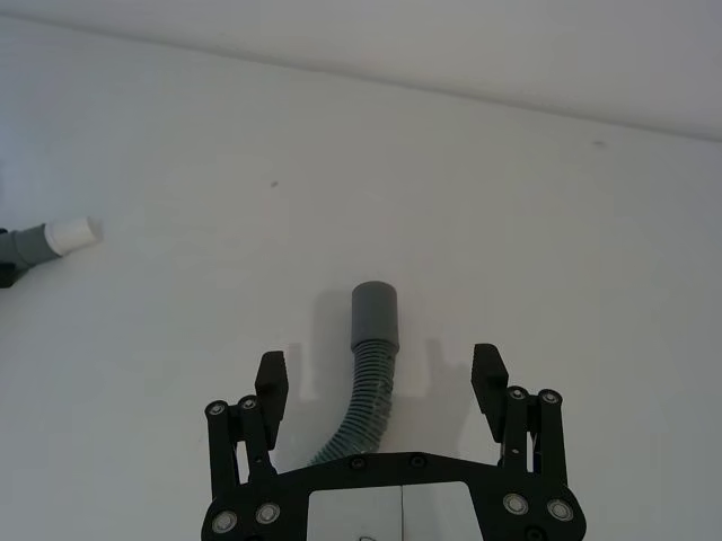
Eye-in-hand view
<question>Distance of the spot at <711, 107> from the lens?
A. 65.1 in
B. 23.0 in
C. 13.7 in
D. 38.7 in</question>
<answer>C</answer>
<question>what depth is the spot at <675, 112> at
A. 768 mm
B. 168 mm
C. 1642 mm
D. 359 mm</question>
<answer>D</answer>
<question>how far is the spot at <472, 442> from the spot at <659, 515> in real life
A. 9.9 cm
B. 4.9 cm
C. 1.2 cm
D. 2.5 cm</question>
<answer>A</answer>
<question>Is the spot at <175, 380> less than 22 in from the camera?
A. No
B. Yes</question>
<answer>B</answer>
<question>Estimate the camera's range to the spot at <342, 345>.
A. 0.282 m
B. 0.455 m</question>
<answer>A</answer>
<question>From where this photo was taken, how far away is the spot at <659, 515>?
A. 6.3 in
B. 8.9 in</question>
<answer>B</answer>
